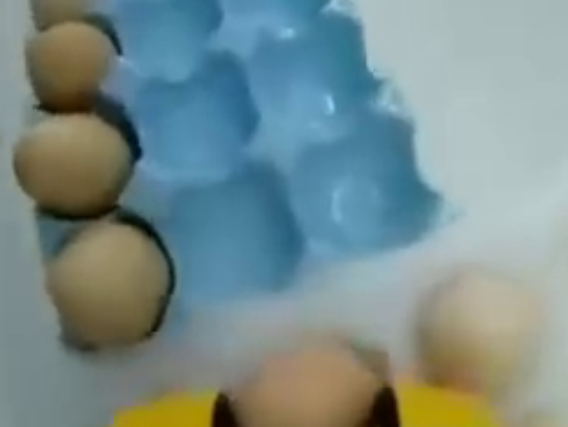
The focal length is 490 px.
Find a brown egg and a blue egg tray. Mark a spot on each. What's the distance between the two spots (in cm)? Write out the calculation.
Brown egg: pixel (302, 411), depth ≈ 9.9 cm
Blue egg tray: pixel (277, 170), depth ≈ 16.5 cm
Offset across the image ≈ 5.4 cm
Depth offset = 16.5 − 9.9 = 6.6 cm
Straight-line distance = √(offset across the image² + depth offset²) = √(5.4² + 6.6²) = 8.5 cm
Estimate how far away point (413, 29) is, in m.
0.220
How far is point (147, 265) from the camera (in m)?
0.151
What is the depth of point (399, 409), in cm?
9.5
